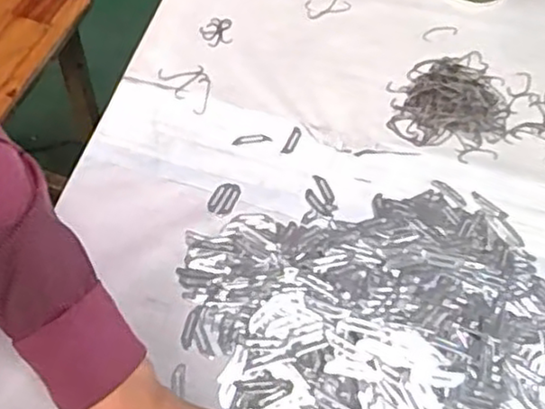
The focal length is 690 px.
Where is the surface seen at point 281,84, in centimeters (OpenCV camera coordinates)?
(0.8, -11.7, 67.5)

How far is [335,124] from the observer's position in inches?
25.59

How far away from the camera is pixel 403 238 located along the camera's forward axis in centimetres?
56.7

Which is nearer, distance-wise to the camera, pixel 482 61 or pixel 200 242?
pixel 200 242

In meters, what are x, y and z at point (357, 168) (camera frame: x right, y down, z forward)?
(0.075, -0.032, 0.626)

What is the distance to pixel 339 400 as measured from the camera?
0.487 meters

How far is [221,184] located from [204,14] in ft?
0.717

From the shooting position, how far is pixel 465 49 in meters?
0.723

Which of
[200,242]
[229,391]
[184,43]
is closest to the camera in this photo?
[229,391]

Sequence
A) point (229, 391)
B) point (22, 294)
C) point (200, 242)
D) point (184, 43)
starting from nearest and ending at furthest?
point (22, 294), point (229, 391), point (200, 242), point (184, 43)

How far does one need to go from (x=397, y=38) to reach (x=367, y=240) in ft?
0.890

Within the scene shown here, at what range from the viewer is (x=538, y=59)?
729 mm

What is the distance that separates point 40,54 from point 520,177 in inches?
24.22

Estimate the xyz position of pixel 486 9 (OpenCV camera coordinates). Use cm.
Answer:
(23.1, -21.2, 76.6)

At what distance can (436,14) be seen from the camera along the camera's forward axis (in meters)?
0.754

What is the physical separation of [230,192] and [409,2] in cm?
32.6

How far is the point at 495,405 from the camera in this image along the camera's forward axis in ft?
1.630

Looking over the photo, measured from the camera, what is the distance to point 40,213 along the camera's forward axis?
360 mm

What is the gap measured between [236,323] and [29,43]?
0.568 metres

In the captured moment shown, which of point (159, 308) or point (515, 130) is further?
point (515, 130)

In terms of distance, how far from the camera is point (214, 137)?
24.81 inches

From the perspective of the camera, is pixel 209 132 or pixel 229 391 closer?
pixel 229 391

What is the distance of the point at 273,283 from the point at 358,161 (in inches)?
6.25
